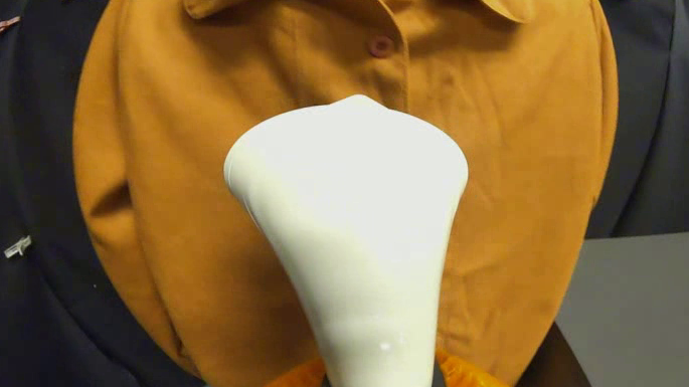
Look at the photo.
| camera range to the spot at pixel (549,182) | 21 cm |
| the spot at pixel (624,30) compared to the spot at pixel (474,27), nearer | the spot at pixel (474,27) |
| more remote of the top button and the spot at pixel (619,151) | the spot at pixel (619,151) |
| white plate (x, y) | not in the image |
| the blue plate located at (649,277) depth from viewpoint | not in frame |
